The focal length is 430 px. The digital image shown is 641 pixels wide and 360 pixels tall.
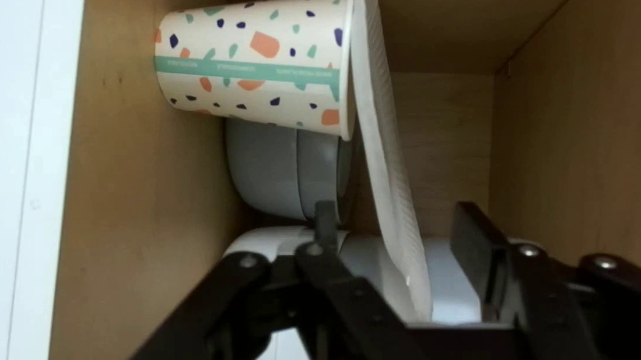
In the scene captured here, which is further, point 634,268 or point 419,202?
point 419,202

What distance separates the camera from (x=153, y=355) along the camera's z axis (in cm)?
8.3

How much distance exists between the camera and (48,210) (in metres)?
0.181

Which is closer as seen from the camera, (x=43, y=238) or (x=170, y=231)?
(x=43, y=238)

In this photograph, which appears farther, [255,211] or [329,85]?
[255,211]

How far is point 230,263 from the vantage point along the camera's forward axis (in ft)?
0.378

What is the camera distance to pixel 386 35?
0.383 meters

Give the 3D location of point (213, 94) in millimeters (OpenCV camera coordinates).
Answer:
(-61, -49, 243)

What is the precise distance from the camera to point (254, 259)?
0.117 meters

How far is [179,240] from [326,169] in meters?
0.122

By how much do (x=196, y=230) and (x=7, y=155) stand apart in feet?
0.482

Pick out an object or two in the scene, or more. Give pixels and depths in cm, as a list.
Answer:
- colour-flecked cup (250, 44): 23.1 cm

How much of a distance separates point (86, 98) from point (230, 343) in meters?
0.144

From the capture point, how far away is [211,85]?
240 mm

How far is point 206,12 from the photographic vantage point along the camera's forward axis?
0.813 feet

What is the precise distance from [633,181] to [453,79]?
0.289 metres

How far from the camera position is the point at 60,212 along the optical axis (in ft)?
0.593

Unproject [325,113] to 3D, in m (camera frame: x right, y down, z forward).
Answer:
(0.002, -0.036, 0.231)
